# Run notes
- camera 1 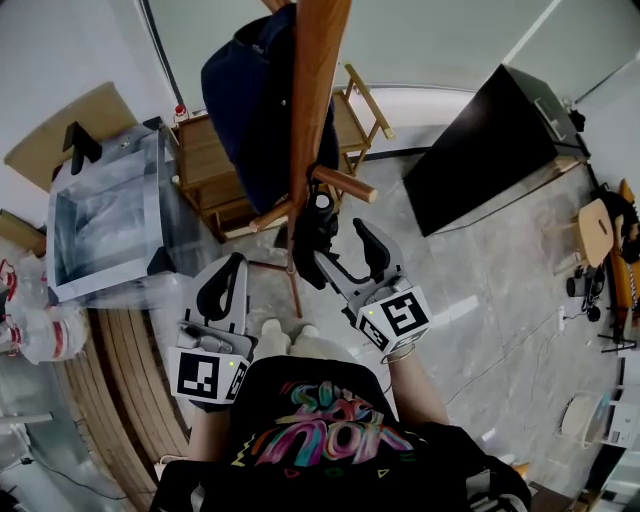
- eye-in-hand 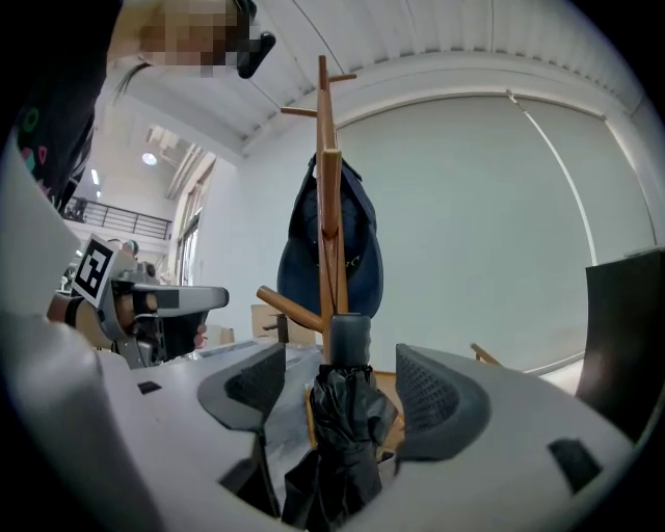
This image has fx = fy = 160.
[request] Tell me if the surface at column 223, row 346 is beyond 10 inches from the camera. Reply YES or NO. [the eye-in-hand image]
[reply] YES
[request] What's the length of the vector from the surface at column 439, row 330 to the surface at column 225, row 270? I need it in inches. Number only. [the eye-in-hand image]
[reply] 74.7
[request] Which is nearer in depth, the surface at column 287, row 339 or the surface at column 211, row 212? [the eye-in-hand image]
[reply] surface at column 287, row 339
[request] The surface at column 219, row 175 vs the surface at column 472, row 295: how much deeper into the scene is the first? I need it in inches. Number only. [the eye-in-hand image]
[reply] 50.0
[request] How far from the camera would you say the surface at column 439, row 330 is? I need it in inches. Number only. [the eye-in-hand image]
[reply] 29.9
